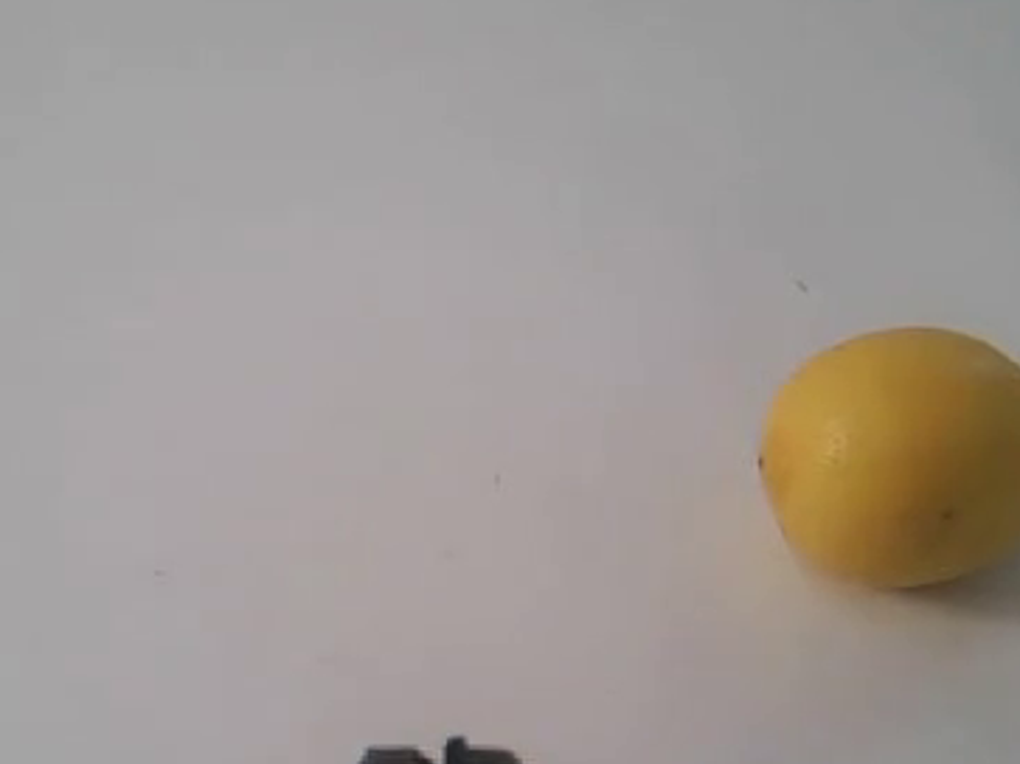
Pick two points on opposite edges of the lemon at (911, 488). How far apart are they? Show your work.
True span ~ 5.6 cm
Edge pixels: (911, 327), (911, 588)
Apparent span = 588 - 327 = 261 px
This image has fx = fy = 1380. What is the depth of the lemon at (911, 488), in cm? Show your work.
Depth = focal length * true span / apparent span = 1380 * 5.6 / 261 = 29.6 cm
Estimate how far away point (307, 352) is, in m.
0.389
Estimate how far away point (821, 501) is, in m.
0.286
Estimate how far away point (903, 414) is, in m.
0.277
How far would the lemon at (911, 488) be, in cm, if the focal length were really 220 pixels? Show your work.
Depth = focal length * true span / apparent span = 220 * 5.6 / 261 = 4.7 cm
